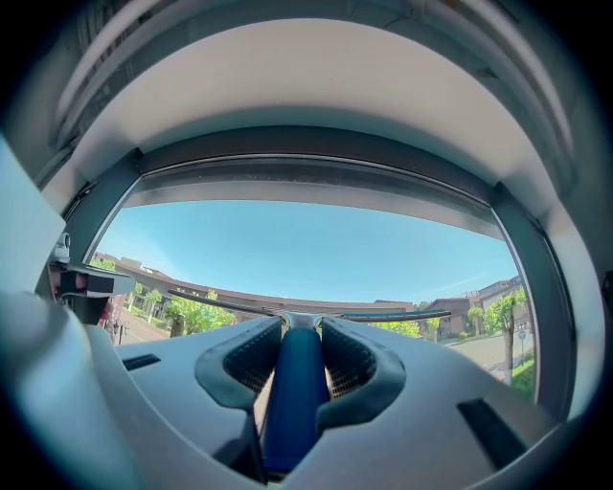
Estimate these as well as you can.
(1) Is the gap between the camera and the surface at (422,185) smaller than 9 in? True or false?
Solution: False
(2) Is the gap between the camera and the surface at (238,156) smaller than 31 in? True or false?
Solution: True
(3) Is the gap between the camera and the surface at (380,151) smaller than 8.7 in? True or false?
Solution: False
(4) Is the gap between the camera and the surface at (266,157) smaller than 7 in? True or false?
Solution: False
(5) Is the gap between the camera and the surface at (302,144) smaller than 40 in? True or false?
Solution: True
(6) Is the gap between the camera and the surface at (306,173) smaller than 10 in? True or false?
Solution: False
